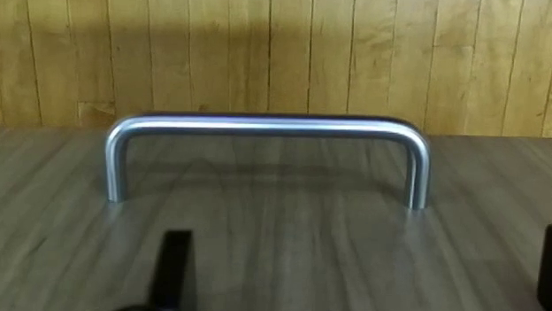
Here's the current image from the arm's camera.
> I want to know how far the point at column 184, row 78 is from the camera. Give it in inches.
Roughly 38.5 in.
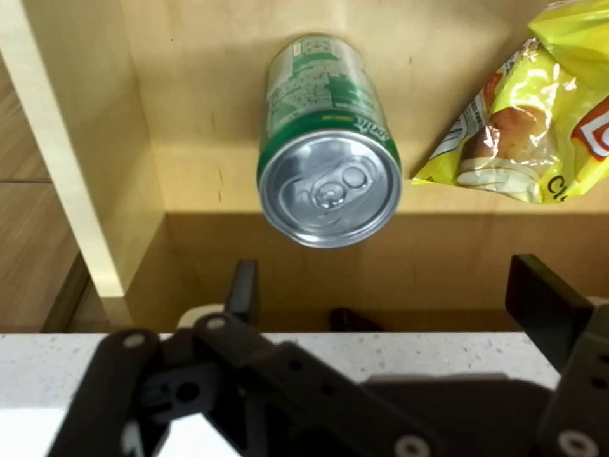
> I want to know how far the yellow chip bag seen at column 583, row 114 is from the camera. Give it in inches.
Roughly 8.1 in.
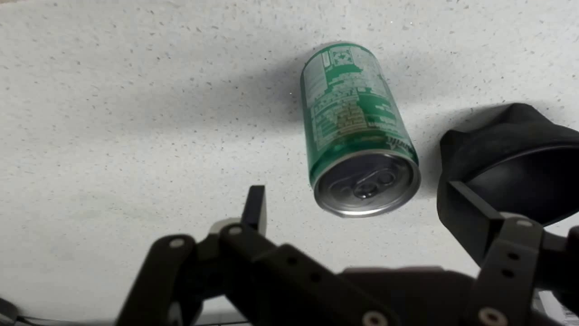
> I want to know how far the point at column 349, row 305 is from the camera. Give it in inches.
Roughly 2.9 in.
